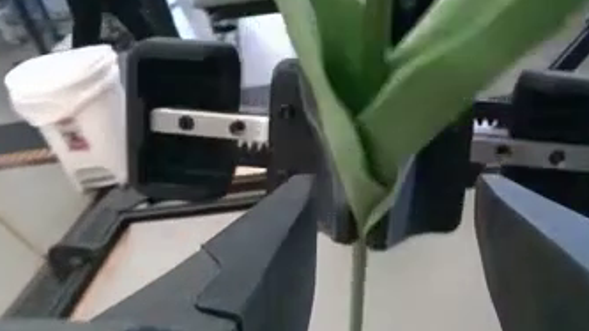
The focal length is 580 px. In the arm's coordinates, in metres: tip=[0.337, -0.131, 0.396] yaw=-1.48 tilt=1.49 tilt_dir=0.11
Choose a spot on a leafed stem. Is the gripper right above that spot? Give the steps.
Leafed stem: pixel (363, 52)
Spot straight below the gripper: (402, 210)
Gap right in the image ≈ -0.002 m
Gap up in the image ≈ 0.003 m
Image right, in the arm's axes = (cos(yaw), sin(yaw)) = (cos(-1.48), sin(-1.48)) = (0.091, -0.996)
Image up, in the arm's axes = (-sin(yaw), cos(yaw)) = (0.996, 0.091)
Move = gap right · image right + gap up · image up = -0.002 · (0.091, -0.996) + 0.003 · (0.996, 0.091) = (0.003, 0.002) m
New position = tip + move = (0.337, -0.131) + (0.003, 0.002) = (0.340, -0.129) m
Length of the move = √(0.003² + 0.002²) = 0.004 m
Lined up (within 0.02 m)? 0.004 < 0.02, so yes
